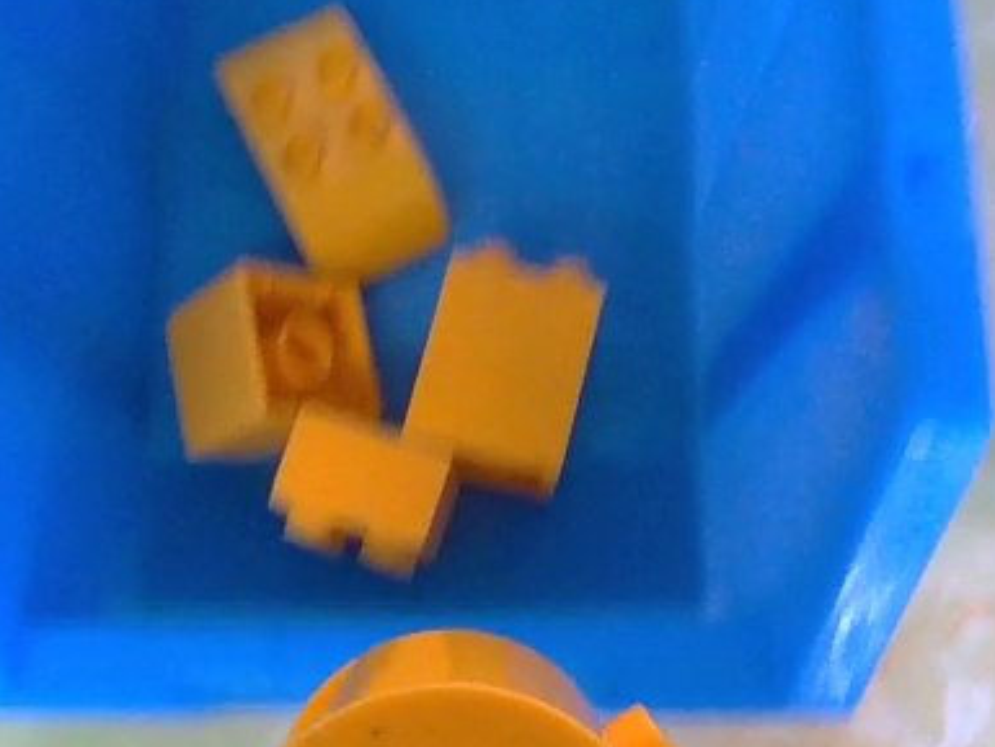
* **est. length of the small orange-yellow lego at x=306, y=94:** 0.059 m
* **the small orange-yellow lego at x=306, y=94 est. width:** 0.032 m
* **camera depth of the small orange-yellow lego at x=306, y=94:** 0.222 m
